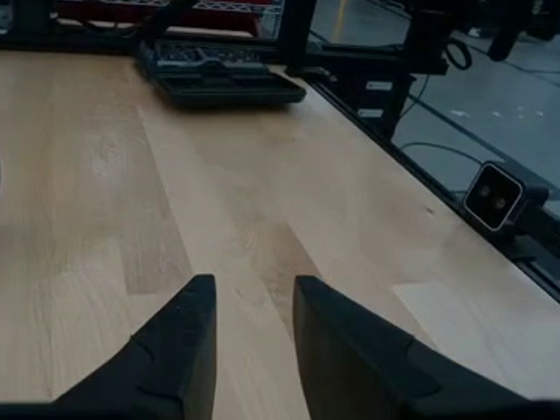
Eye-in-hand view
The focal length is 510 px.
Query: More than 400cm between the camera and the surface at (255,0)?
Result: Nope
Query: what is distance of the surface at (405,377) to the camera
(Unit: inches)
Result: 2.6in
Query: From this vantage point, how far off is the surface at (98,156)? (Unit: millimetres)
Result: 419mm
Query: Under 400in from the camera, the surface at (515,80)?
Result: Yep
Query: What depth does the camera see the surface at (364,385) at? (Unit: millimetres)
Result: 70mm
